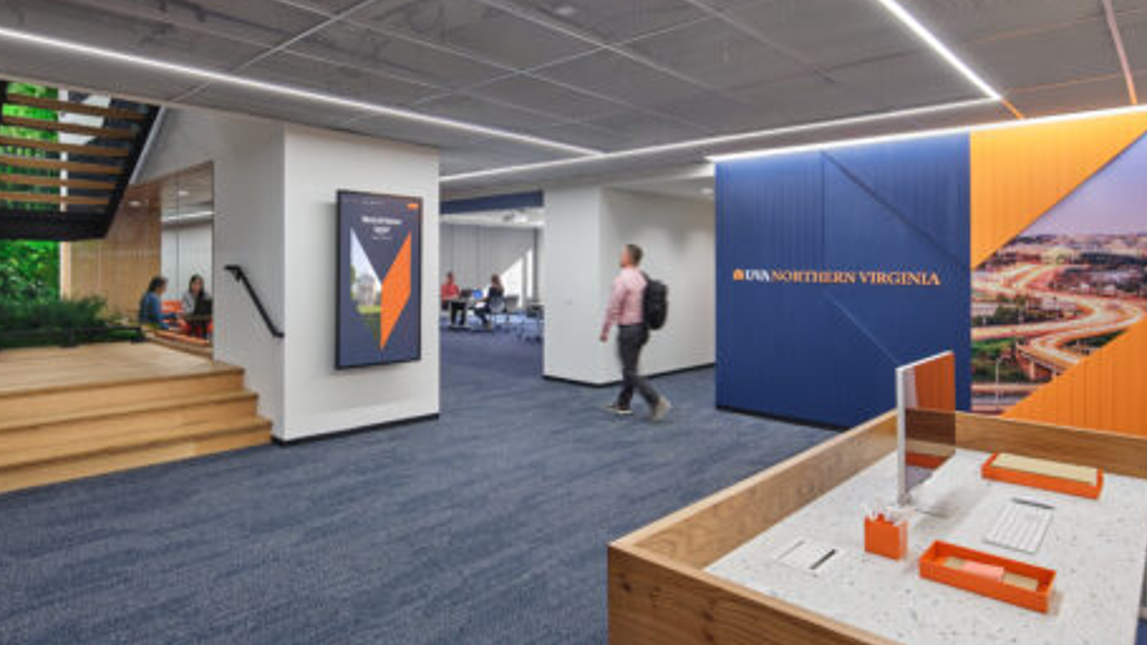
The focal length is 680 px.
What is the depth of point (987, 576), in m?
1.608
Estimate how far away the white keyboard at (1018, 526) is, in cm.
200.6
